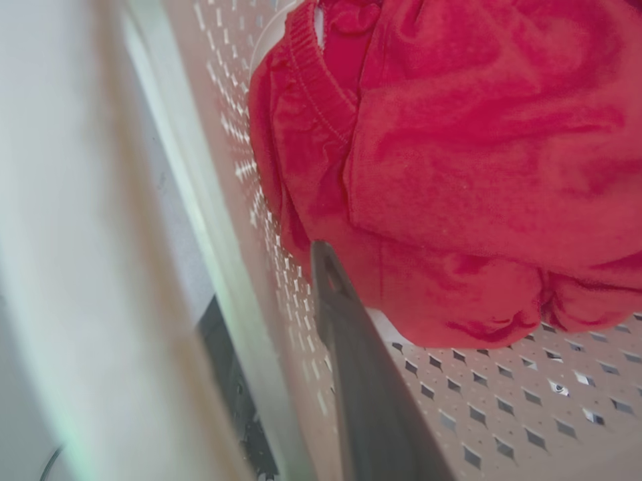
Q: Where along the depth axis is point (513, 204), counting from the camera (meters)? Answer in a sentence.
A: Along the camera's viewing axis, point (513, 204) is 0.139 m out.
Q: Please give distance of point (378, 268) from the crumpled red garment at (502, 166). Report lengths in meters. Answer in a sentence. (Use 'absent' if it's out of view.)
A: Point (378, 268) and the crumpled red garment at (502, 166) sit about 0.068 m from each other.
